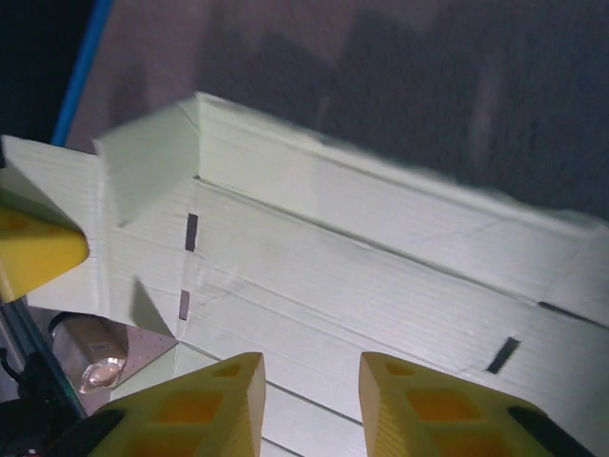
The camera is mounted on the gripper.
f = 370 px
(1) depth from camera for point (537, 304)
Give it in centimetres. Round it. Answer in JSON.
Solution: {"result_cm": 14}
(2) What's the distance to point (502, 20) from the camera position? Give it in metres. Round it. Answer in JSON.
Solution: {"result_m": 0.23}
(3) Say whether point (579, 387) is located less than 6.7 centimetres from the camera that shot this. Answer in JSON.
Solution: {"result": false}
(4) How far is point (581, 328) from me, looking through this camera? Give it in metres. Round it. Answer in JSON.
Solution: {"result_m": 0.14}
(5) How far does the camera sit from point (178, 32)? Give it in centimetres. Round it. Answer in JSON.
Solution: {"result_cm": 44}
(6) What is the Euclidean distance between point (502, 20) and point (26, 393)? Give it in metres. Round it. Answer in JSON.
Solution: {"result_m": 0.68}
